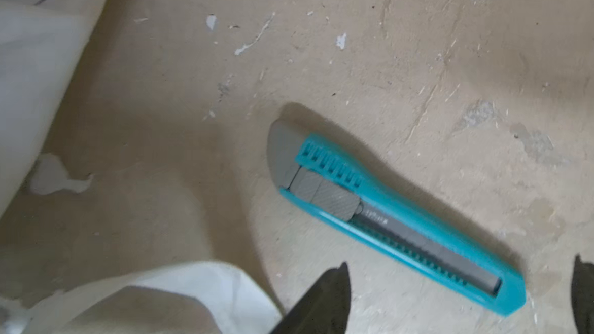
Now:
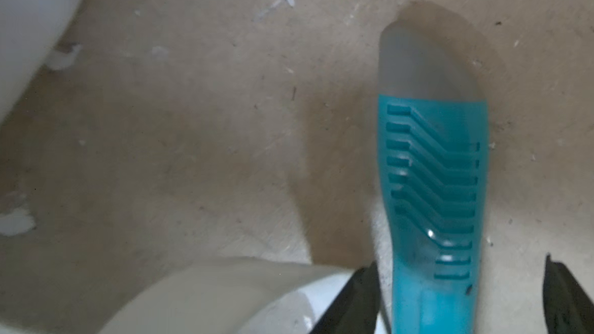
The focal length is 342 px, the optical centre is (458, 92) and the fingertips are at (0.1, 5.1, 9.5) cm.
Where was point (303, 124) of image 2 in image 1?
[230, 185]
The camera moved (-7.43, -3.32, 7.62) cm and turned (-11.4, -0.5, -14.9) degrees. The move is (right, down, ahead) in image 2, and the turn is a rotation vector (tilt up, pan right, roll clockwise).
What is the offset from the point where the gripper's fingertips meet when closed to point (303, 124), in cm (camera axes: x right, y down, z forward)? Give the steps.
Same point in image 1: (230, 185)
Lens distortion: small
Without the rotation = (230, 185) rotated by (11.4, 0.5, 14.9) degrees = (231, 56)
Disparity in x = 231 - 303 = -72 px
Pixels from centre = 231 - 458 = -227 px
Depth = (focal length · move right - pixels from centre · move ahead) / disparity = (342 · (-7.43) - (-227) · 7.62) / (-72) = (-2541.06 - (-1729.74)) / (-72) = -811.32 / (-72) = 11.3 cm
Right of the camera = (x - centre x) · depth / focal length = (303 - 458) · 11.3 / 342 = -5.1 cm
Down from the camera = (y - centre y) · depth / focal length = (124 - 92) · 11.3 / 342 = 1.1 cm
Offset = (right, down, depth) - fingertips = (-5.1, 1.1, 11.3) - (0.1, 5.1, 9.5) = (-5.2, -4.0, 1.8) cm
Would the fingertips close on that exact spot? no
